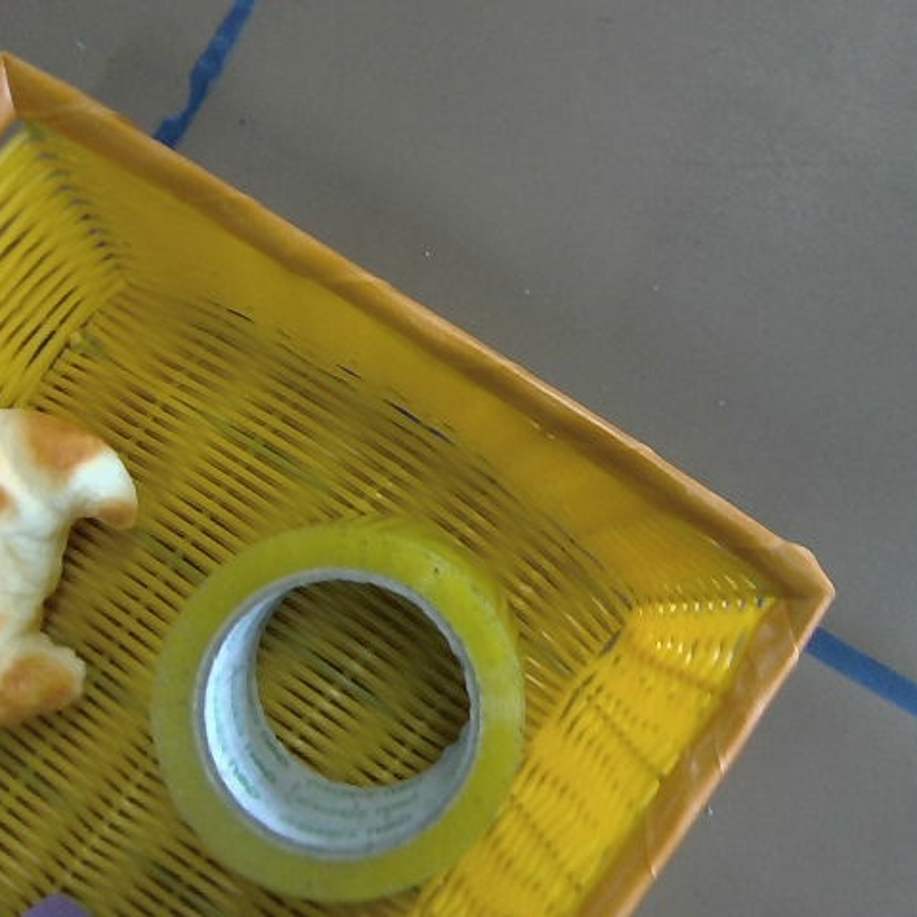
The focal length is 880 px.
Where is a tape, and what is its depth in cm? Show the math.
Pixel: (308, 835)
Opposite edges: (151, 712), (522, 712)
Size in the image = 522 - 151 = 371 px
Real size: about 11.0 cm
Depth = focal length * real size / size in the image = 880 * 11.0 / 371 = 26.1 cm
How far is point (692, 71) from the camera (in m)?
0.321
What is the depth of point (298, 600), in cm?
30.2
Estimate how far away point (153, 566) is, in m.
0.306
